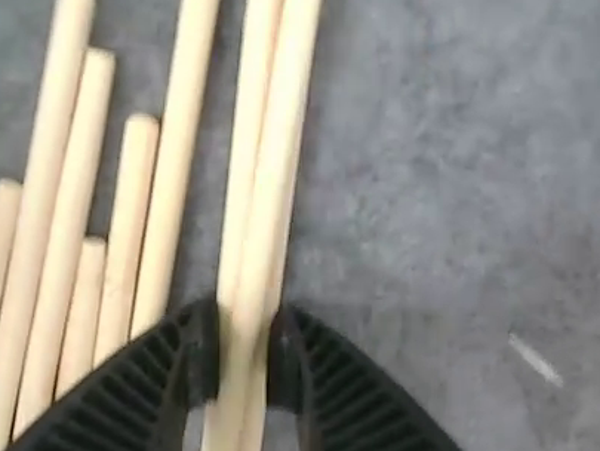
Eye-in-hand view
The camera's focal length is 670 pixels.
Is the spot at (507, 288) at less than 50 mm from the camera?
Answer: no
Tell me how far into the scene the spot at (264, 77) sits, measured from the camera.
Answer: 105 mm
What distance separates the others @ (71, 202) from the camera?
Answer: 107 mm
How far does the camera sit from the spot at (544, 14)?
Answer: 109 mm
Report the depth value at the spot at (488, 157).
Answer: 115 mm
depth of the spot at (116, 89)
Answer: 106 mm
So how far away from us is the spot at (157, 186) in this picture?
Answer: 108 mm
